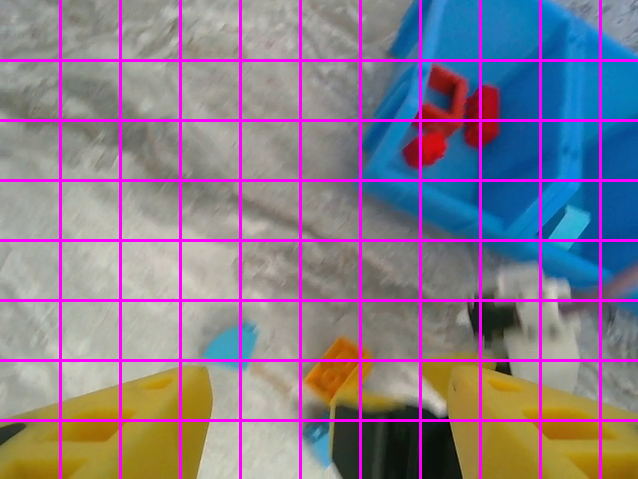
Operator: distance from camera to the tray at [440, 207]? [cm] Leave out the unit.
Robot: 34.1
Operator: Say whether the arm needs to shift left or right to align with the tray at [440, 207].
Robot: right
